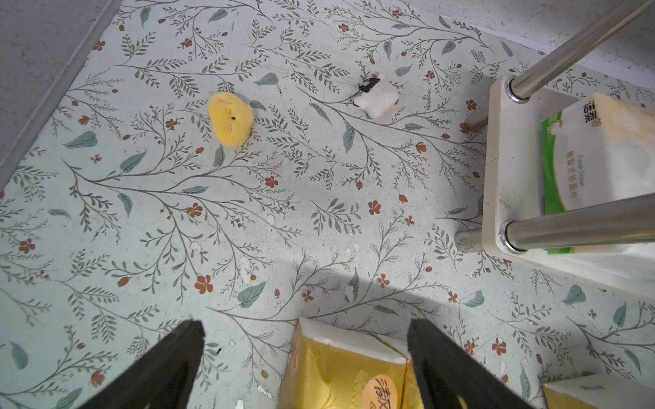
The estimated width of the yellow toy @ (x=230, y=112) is 47 mm.
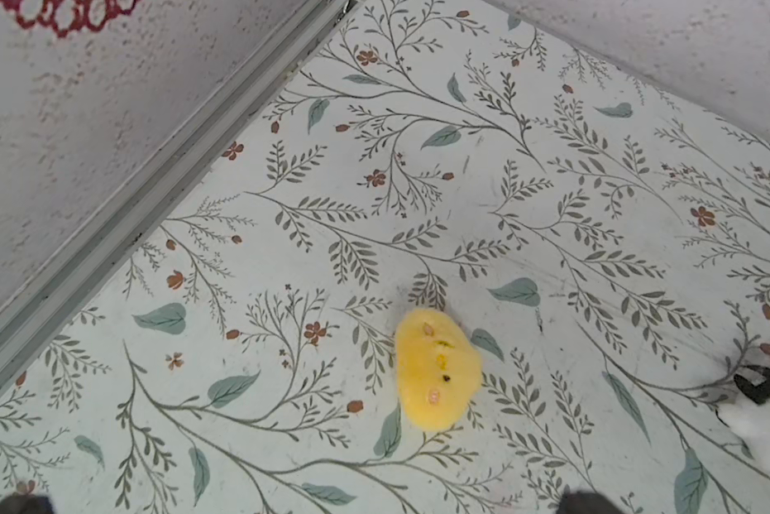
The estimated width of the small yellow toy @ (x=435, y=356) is 47 mm.
